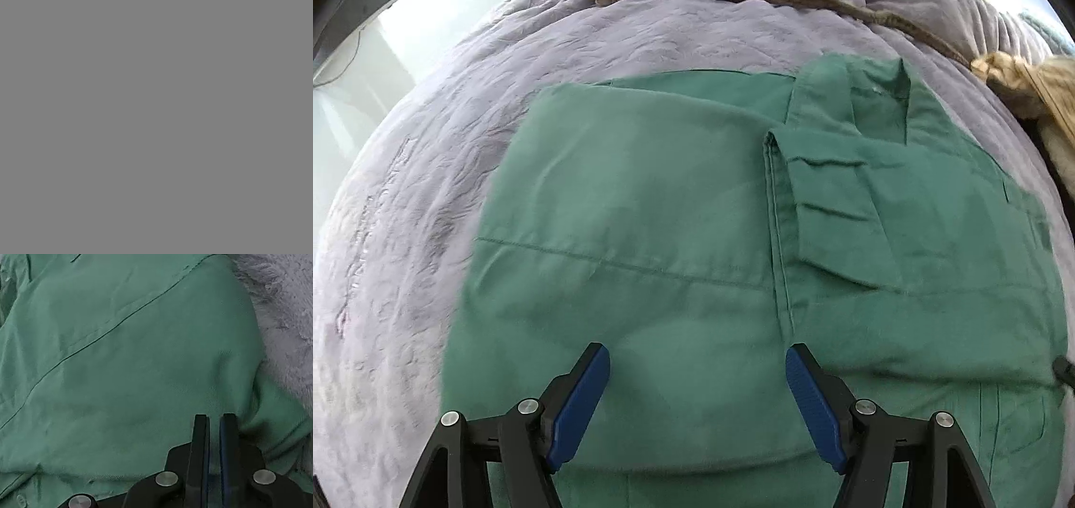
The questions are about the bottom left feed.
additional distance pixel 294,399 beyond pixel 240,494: 3.4 cm.
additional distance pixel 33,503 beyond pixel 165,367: 9.3 cm.
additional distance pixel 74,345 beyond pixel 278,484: 12.9 cm.
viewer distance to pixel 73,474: 18.3 cm.
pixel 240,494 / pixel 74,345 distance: 16.2 cm.
